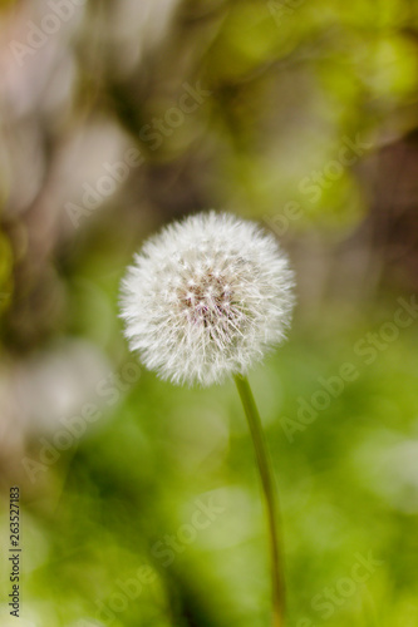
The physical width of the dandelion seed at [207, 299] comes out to 5 cm.
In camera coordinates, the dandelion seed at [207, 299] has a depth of 19 cm.
